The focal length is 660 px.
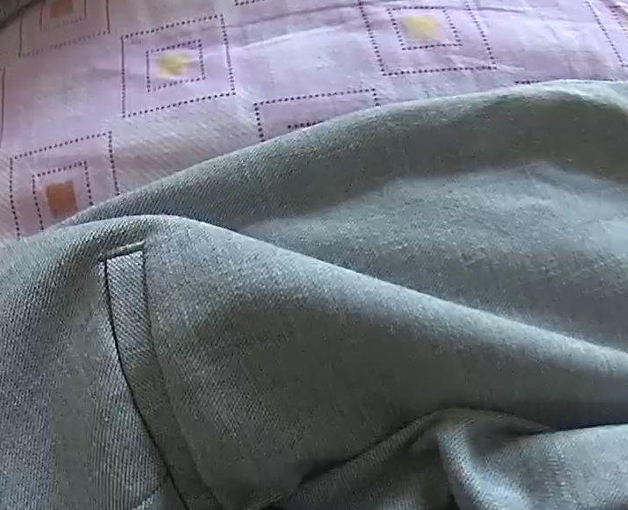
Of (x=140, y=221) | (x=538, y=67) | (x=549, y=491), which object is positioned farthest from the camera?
(x=538, y=67)

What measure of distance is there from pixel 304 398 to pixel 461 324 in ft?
0.12

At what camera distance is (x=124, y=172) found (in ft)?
0.64

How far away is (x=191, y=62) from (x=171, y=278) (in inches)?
3.89

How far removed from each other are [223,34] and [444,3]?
0.240 feet

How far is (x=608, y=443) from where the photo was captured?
4.86 inches

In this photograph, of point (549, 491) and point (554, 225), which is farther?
point (554, 225)

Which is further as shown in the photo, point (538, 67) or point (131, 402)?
point (538, 67)

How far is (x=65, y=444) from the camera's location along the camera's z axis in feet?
0.44

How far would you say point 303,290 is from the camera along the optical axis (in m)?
0.13

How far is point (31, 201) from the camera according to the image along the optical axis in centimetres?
19.5

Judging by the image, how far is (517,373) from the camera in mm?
131

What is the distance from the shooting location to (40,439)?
136 millimetres

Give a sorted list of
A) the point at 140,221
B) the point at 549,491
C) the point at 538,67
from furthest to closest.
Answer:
the point at 538,67 > the point at 140,221 > the point at 549,491

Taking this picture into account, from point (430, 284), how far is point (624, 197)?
5.8cm

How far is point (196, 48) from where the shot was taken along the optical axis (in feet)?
0.68

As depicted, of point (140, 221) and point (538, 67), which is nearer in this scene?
point (140, 221)

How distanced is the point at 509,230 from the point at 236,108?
9.3cm

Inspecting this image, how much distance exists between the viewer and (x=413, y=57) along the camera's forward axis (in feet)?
0.66

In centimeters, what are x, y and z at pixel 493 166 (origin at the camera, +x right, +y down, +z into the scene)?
(4.4, -2.3, 15.8)

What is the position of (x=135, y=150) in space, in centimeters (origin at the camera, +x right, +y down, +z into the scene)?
(-5.4, -3.3, 19.6)

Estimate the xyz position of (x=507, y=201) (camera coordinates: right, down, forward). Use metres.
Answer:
(0.046, -0.014, 0.152)

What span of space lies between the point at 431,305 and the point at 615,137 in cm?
7.2
